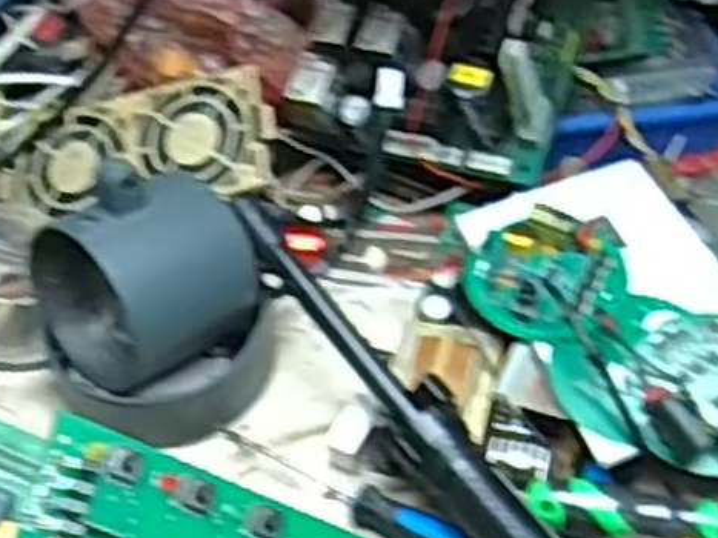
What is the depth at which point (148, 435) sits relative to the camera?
1.762 ft

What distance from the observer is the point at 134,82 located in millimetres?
633

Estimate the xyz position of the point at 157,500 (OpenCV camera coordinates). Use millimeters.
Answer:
(-73, 84, 420)

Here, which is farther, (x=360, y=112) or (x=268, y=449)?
(x=360, y=112)

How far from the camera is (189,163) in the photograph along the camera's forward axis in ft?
1.958

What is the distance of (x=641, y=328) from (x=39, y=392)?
285mm

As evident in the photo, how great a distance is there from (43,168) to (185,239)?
14.1 centimetres

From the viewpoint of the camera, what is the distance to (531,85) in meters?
0.562

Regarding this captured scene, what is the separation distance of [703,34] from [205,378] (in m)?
0.327

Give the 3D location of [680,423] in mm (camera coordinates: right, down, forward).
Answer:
(129, 62, 472)

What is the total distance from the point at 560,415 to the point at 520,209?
10.5 cm

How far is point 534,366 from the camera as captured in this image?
0.511 m

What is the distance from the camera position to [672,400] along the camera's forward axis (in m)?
0.482

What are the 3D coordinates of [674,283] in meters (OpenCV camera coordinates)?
(0.142, 0.007, 0.535)

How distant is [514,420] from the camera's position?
1.696 ft

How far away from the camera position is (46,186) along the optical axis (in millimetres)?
611

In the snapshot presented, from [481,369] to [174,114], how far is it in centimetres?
20.9

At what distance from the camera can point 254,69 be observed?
0.601 metres

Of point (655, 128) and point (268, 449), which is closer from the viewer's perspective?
point (268, 449)

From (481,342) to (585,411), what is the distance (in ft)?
0.184

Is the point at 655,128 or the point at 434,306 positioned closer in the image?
the point at 434,306
